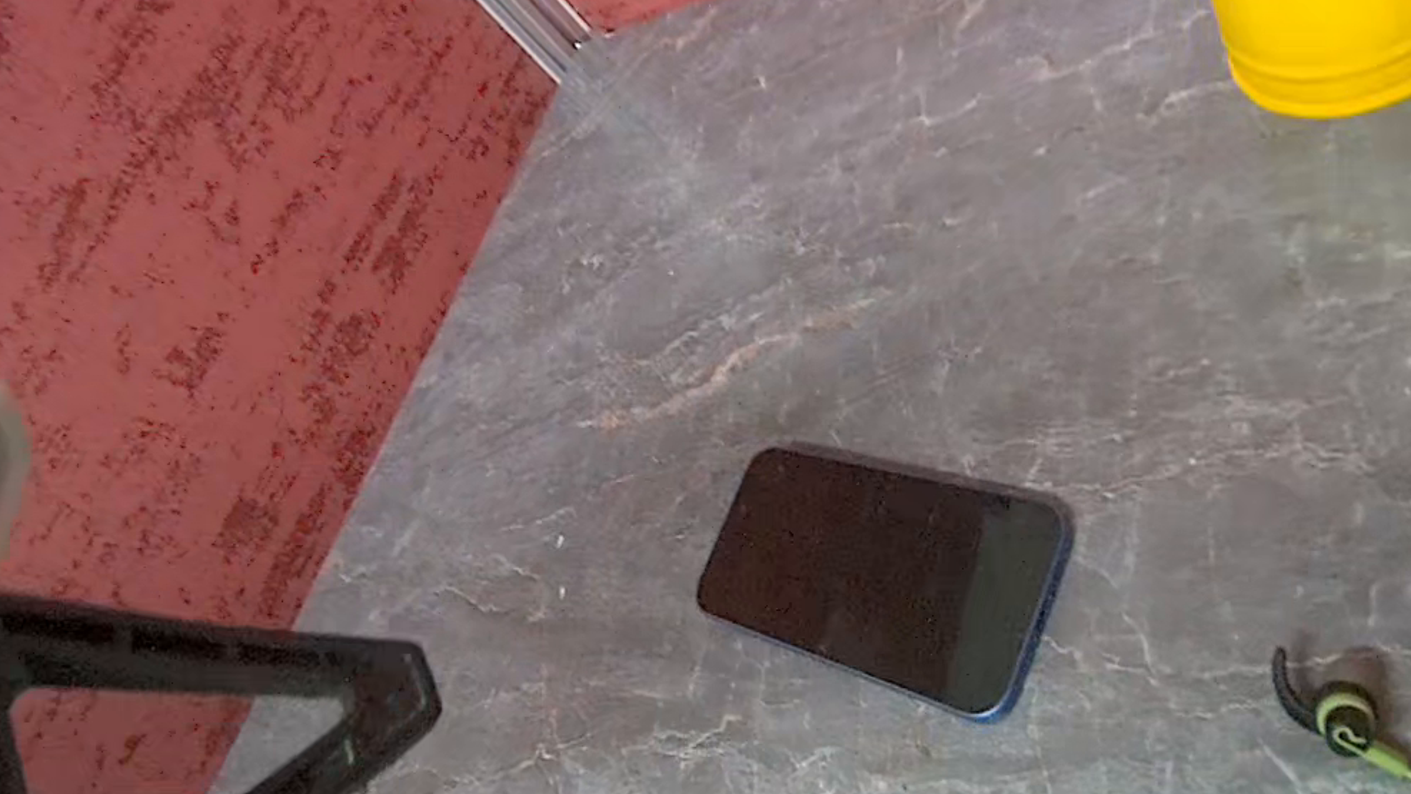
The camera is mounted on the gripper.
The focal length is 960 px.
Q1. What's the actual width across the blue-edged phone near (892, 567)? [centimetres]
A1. 7.2 centimetres

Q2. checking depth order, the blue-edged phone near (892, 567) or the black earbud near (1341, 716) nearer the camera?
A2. the black earbud

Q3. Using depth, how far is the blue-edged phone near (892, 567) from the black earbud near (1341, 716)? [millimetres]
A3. 148 millimetres

